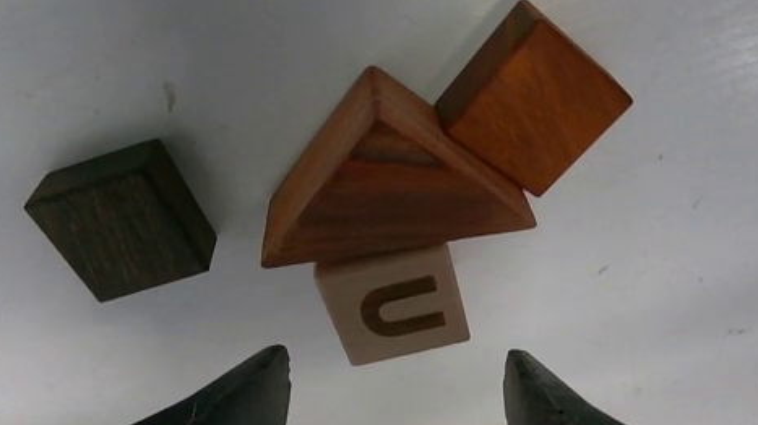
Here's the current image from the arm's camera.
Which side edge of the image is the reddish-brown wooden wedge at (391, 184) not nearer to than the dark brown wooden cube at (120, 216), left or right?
Left.
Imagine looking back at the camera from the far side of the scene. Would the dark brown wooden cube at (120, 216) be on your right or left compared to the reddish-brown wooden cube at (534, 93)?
Right.
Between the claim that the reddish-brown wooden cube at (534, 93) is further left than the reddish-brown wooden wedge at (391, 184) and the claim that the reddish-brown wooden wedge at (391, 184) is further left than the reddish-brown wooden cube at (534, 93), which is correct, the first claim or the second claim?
The second claim.
